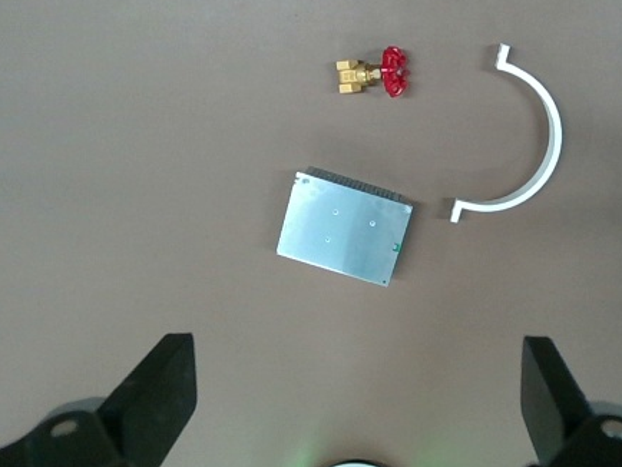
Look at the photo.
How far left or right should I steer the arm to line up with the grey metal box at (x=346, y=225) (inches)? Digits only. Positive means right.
-1.6

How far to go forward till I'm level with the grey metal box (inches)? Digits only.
17.1

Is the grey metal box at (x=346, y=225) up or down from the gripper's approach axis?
down

